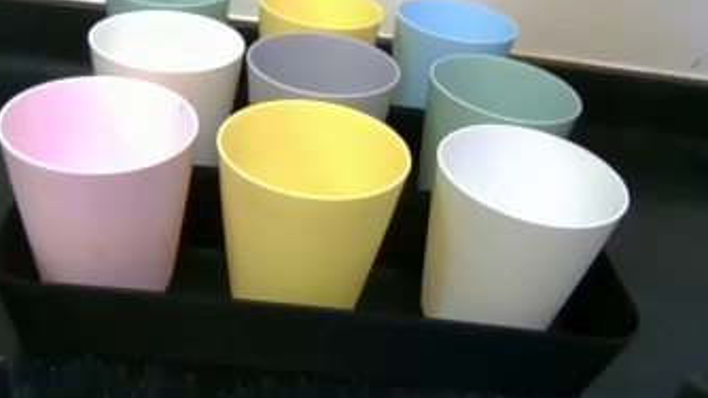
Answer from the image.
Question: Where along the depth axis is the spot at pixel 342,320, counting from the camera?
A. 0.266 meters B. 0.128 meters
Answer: A

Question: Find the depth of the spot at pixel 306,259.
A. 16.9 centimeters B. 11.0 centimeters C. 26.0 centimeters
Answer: C

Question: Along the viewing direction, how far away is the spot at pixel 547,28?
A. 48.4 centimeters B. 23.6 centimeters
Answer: A

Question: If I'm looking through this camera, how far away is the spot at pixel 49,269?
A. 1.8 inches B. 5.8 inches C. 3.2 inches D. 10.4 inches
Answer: D

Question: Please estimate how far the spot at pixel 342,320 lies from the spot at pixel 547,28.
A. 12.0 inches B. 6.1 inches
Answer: A

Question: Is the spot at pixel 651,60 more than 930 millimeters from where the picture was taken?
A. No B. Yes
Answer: A

